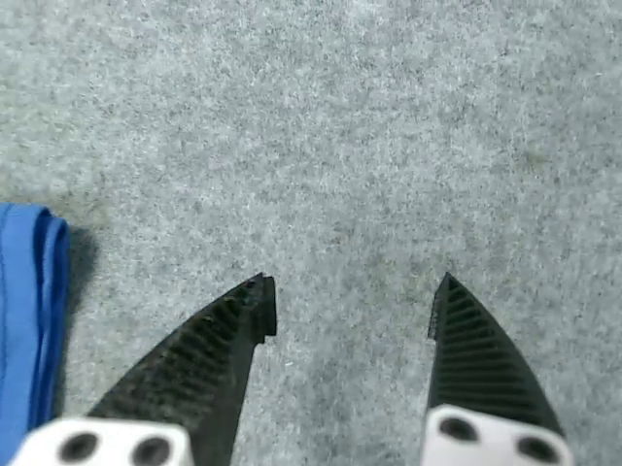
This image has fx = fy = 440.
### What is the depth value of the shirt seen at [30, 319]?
~15.2 cm

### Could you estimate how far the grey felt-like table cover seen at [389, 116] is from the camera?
~17.0 cm

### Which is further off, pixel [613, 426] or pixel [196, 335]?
pixel [613, 426]

